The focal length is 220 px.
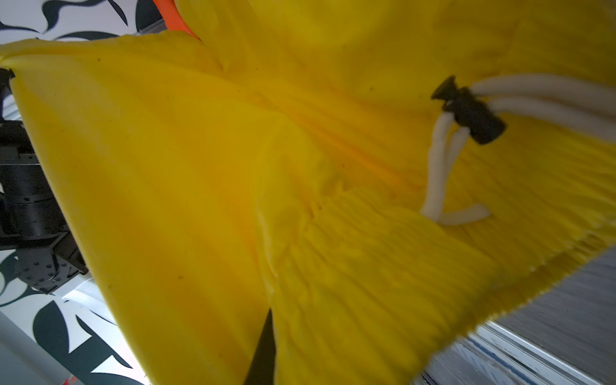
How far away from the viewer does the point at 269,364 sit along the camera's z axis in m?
0.063

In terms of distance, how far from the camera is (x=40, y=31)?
52.0 centimetres

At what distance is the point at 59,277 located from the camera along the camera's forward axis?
35.1 cm

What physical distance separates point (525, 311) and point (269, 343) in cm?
18.9

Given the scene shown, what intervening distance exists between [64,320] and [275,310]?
3.465ft

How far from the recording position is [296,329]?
0.233 feet

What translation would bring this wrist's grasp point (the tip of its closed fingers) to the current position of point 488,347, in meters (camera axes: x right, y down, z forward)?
(0.201, 0.096, 0.127)

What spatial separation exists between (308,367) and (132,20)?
0.929m

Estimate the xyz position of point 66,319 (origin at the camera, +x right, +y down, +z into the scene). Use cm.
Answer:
(-76.3, 39.0, 72.2)

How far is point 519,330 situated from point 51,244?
0.565 meters

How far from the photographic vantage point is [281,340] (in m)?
0.069

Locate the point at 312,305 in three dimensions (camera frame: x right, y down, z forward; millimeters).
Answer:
(6, 36, 75)

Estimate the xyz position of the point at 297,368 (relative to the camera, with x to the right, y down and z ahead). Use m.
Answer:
(0.001, 0.049, 0.064)

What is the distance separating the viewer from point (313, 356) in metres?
0.063

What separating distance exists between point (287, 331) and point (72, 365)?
3.601 feet

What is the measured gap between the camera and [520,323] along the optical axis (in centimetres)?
16.2

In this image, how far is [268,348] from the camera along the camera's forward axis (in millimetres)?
70

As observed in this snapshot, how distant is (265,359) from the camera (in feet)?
0.215

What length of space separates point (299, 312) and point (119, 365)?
3.395ft
